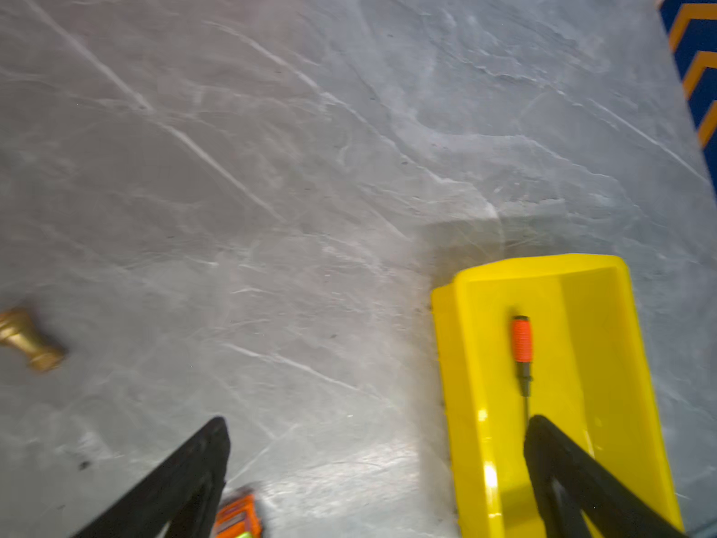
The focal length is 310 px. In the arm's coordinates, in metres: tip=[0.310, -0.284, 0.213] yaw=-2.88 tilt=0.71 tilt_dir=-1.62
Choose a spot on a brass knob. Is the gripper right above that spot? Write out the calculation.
Brass knob: pixel (22, 339)
Going straight down, the gripper lands at: (323, 364)
Gap right in the image ≈ -0.222 m
Gap up in the image ≈ 0.024 m
Image right, in the arm's axes = (cos(yaw), sin(yaw)) = (cos(-2.88), sin(-2.88)) = (-0.966, -0.259)
Image up, in the arm's axes = (-sin(yaw), cos(yaw)) = (0.259, -0.966)
Move = gap right × image right + gap up × image up = -0.222 × (-0.966, -0.259) + 0.024 × (0.259, -0.966) = (0.221, 0.034) m
Goal = tip + move = (0.310, -0.284) + (0.221, 0.034) = (0.531, -0.250) m
Length of the move = √(0.221² + 0.034²) = 0.224 m
Lined up (within 0.02 m)? 0.224 ≥ 0.02, so no
